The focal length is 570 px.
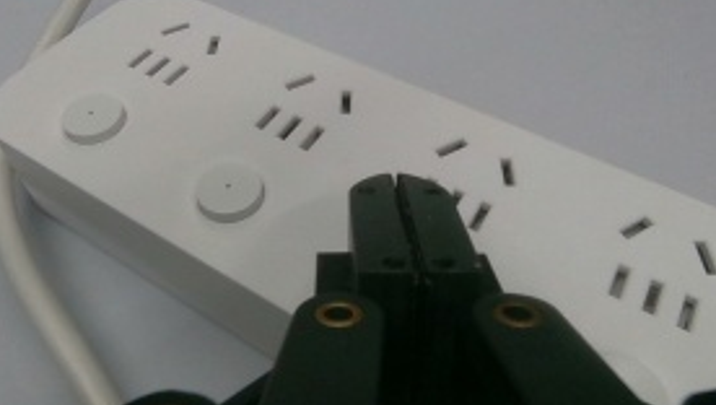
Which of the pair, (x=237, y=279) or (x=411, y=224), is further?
(x=237, y=279)

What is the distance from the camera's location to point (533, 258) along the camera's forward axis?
0.369ft

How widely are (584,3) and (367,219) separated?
0.541 ft

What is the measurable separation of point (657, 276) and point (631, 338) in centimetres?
1.5

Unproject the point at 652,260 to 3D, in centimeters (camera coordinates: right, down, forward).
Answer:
(5.8, 1.1, 11.3)

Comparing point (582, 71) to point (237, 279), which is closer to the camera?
point (237, 279)

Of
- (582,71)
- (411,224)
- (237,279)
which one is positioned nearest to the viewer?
(411,224)

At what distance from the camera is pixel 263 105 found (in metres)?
0.136

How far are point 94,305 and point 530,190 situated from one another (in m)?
0.108

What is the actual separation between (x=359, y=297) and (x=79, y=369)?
0.251 ft

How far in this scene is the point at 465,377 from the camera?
78 millimetres

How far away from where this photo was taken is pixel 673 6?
0.686 ft

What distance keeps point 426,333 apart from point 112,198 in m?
0.077

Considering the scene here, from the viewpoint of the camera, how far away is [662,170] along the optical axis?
0.539ft

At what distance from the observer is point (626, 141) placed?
6.72 inches

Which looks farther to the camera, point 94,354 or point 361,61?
point 361,61

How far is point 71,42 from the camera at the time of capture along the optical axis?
14.8 centimetres

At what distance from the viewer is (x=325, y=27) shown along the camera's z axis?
0.200 m

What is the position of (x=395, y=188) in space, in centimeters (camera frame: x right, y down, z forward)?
(0.6, -0.3, 9.9)

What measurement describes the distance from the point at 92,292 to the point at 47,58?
0.205 feet

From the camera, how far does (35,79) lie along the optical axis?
0.140 meters

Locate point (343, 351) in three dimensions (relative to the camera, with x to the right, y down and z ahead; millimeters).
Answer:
(-2, 17, 65)

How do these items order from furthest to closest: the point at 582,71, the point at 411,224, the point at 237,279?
1. the point at 582,71
2. the point at 237,279
3. the point at 411,224
